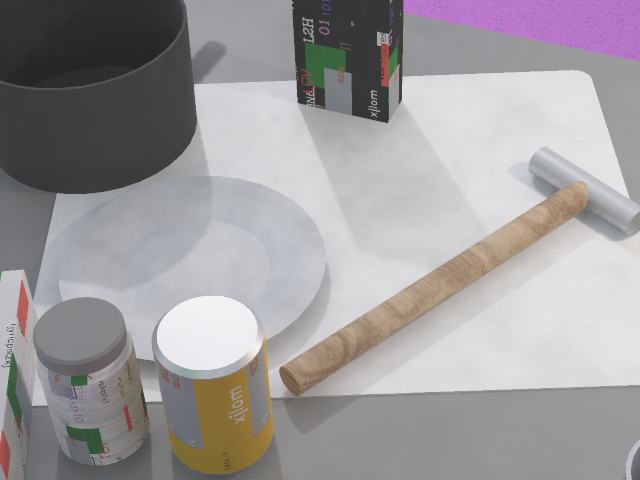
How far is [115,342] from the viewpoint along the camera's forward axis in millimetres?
772

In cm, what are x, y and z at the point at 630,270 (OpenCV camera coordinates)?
(25.1, 2.5, 96.1)

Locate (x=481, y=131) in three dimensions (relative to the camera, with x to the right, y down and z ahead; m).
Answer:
(0.150, -0.100, 1.099)

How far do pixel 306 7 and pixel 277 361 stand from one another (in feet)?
1.115

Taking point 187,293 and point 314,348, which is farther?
point 187,293

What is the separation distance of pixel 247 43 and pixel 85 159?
0.880 ft

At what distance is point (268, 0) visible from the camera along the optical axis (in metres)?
1.280

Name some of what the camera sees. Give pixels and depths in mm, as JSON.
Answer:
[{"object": "can", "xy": [214, 383], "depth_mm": 757}, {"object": "hammer", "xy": [468, 266], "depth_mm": 937}]

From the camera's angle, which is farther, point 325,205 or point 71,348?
point 325,205

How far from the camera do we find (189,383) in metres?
0.758

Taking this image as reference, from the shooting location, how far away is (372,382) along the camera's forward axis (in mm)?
884

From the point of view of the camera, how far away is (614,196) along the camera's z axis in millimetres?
987

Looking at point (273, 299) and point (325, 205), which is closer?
point (273, 299)

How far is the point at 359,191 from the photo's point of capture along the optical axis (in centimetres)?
104.3

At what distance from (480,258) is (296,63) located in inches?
11.25

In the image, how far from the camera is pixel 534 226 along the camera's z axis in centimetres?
97.0

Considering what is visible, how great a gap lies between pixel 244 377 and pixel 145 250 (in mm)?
257

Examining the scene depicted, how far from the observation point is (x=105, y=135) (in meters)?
1.013
